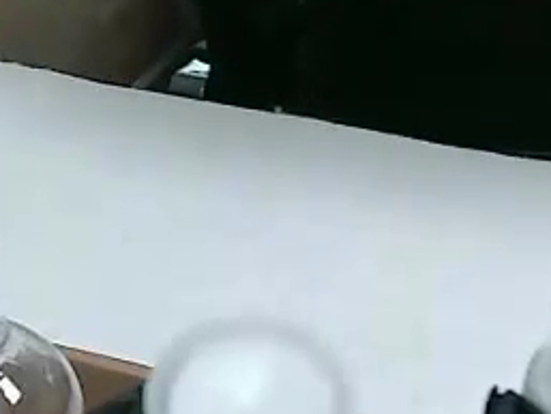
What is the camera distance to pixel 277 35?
0.537 m

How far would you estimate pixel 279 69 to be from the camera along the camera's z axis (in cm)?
54.9

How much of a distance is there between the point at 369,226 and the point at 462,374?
0.276 feet

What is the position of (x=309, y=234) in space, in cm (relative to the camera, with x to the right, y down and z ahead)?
(1.3, 1.1, 38.0)

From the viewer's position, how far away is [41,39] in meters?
1.168

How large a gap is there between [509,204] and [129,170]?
0.159 metres

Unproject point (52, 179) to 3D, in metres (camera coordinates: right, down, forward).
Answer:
(-0.094, -0.012, 0.404)

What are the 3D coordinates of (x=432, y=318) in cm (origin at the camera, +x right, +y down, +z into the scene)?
(5.5, 4.0, 34.4)

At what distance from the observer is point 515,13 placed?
0.479 meters

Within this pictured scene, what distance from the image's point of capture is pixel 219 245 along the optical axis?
0.373m

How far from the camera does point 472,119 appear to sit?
20.44 inches

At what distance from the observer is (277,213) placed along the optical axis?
15.43 inches

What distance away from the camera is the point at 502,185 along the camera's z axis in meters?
0.413

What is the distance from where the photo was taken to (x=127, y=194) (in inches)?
15.67
